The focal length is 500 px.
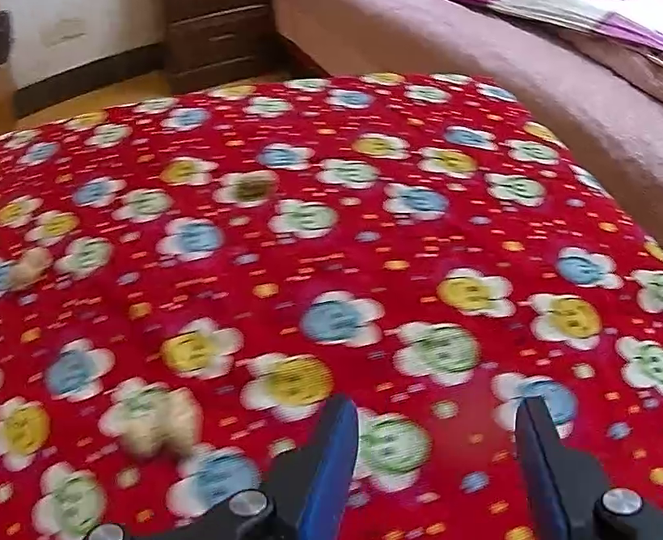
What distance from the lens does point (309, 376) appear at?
8.87 inches

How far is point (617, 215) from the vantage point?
11.86 inches

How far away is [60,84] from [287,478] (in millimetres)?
2143

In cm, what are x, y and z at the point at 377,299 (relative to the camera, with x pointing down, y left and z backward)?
(1.5, -2.4, -25.7)

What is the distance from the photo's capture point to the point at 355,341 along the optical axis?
0.239m

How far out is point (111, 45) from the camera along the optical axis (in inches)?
68.77

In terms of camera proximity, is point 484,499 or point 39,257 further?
point 39,257

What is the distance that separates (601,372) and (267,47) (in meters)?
1.800

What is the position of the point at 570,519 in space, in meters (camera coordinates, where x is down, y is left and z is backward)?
(0.041, -0.037, -0.066)

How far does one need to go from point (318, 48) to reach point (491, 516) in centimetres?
146.2

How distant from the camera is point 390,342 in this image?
23.7 centimetres

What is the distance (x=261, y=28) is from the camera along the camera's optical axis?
66.01 inches

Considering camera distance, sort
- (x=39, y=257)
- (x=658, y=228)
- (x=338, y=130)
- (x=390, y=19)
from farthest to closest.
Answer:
(x=390, y=19) > (x=658, y=228) > (x=338, y=130) > (x=39, y=257)

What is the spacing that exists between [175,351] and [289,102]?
0.268 meters

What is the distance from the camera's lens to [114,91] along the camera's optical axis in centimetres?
178.3

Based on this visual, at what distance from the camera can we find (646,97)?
705mm

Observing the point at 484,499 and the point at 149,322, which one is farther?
the point at 149,322

